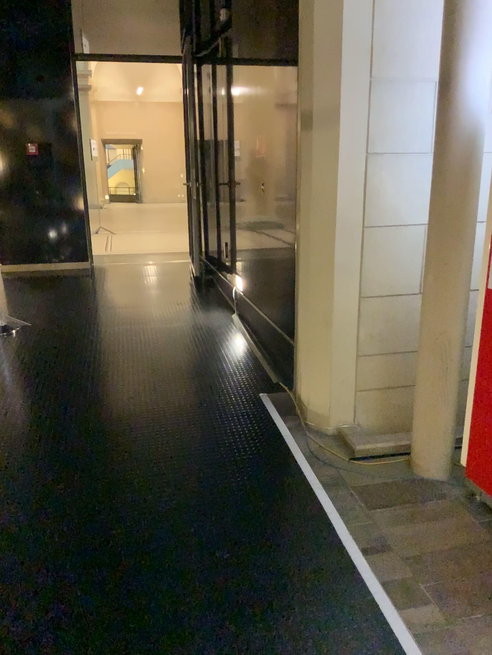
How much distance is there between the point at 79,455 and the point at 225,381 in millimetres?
1169

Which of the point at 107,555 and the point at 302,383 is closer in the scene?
the point at 107,555

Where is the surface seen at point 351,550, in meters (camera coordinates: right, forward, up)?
(0.43, 2.21, -0.94)

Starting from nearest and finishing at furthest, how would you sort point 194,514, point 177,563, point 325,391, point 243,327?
point 177,563 → point 194,514 → point 325,391 → point 243,327

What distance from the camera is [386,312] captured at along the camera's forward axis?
3227mm

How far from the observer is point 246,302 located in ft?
15.8

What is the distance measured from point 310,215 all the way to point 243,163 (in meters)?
1.32

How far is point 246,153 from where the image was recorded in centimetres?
413

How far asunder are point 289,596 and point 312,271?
1.74 meters

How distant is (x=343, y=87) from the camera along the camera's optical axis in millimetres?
2826

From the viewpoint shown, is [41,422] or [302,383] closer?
[41,422]

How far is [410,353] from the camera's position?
3336 mm

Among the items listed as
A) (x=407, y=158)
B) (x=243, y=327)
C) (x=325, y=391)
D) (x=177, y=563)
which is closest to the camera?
(x=177, y=563)

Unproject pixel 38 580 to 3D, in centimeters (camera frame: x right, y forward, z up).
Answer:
(-77, 204, -98)

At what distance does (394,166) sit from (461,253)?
770 mm

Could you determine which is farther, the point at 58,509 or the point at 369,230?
the point at 369,230

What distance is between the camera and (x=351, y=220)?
3027 mm

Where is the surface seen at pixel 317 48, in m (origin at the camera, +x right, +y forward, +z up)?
(0.38, 2.87, 1.44)

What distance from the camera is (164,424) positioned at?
10.3 ft

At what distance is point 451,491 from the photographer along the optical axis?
108 inches

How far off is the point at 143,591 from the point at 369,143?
240 cm

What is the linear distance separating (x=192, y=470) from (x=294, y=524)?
63 cm

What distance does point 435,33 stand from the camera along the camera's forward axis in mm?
2879
